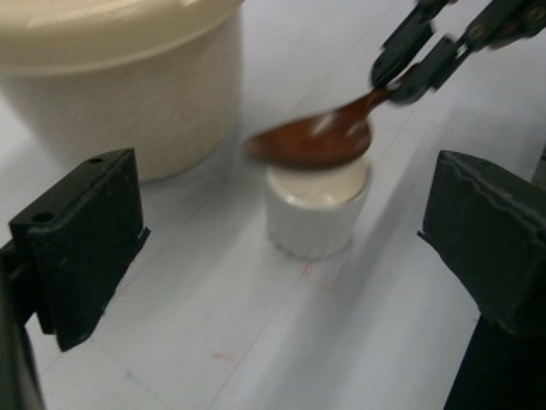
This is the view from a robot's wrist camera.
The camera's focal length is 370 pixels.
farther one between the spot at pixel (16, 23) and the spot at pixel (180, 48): The spot at pixel (180, 48).
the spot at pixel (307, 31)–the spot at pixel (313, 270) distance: 28.9 cm.
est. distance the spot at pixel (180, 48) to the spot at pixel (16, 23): 7.5 cm.
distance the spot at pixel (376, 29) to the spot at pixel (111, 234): 42.4 cm.
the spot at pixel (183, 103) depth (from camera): 23.1 cm.
